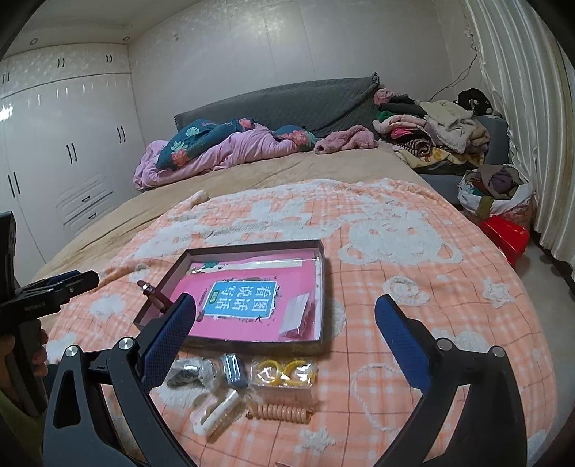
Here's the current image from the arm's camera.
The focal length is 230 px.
The camera's distance to the small blue clip @ (233, 371) comes out to 8.9 inches.
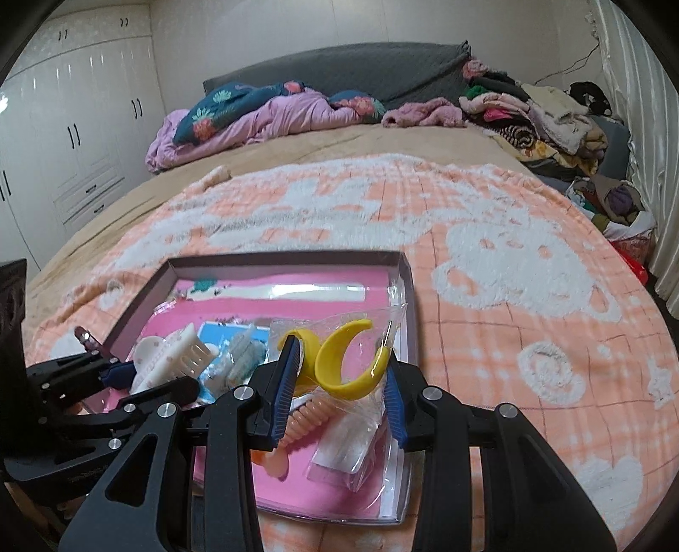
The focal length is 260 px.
The camera's distance to the spot at pixel (447, 171) comes out to 20.3 inches.
